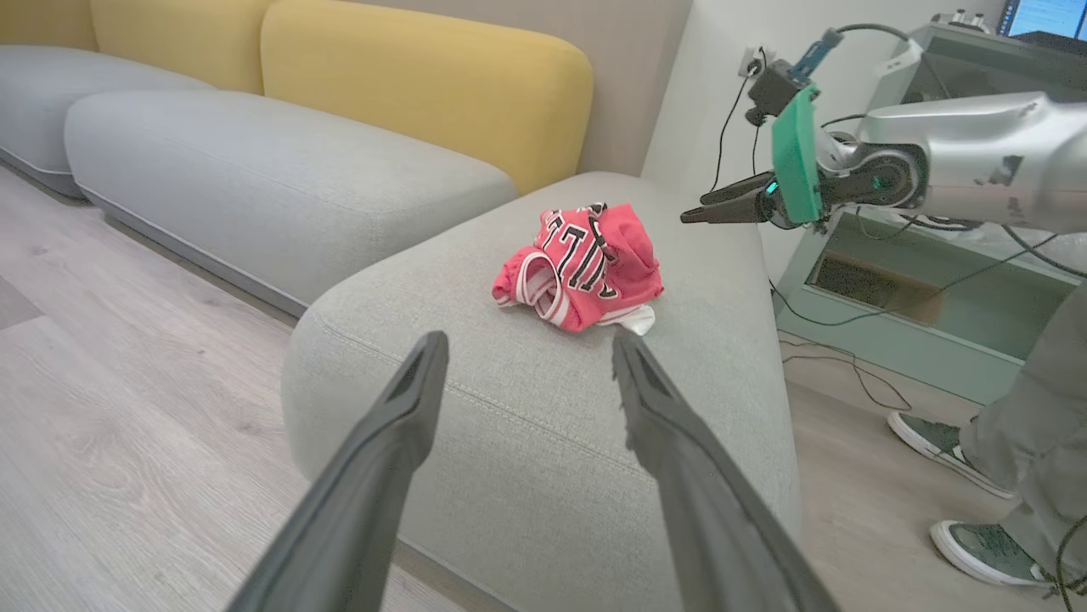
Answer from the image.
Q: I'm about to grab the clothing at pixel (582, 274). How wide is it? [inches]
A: 6 inches
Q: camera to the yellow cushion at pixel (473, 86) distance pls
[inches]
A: 45 inches
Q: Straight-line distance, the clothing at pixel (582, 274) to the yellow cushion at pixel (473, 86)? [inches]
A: 37 inches
